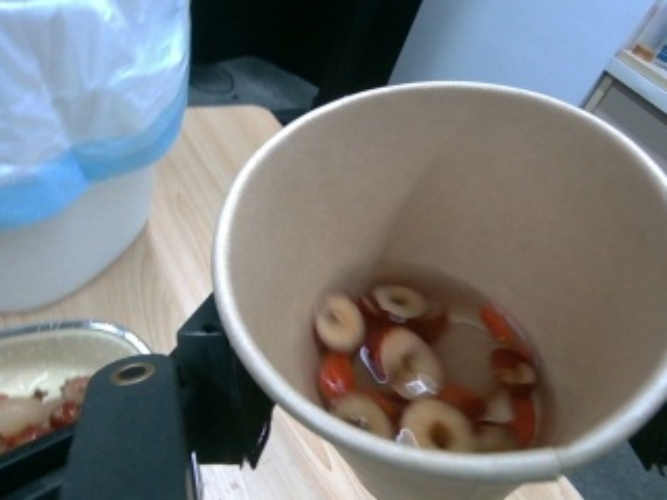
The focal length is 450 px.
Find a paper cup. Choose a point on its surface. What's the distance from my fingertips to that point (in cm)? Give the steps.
Where the fingertips would meet: at (428, 276), depth ≈ 11.2 cm
Paper cup: at (536, 196), depth ≈ 10.5 cm
Forward = object depth - fingertip depth = 10.5 - 11.2 = -0.7 cm
Right of the fingertips ≈ 2.5 cm
Down from the fingertips ≈ -1.9 cm
Total distance = sqrt(forward^2 + right^2 + down^2) = sqrt((-0.7)^2 + 2.5^2 + (-1.9)^2) = 3.2 cm
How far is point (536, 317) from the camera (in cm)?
12.3
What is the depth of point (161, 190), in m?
0.484
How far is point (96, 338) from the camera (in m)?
0.232
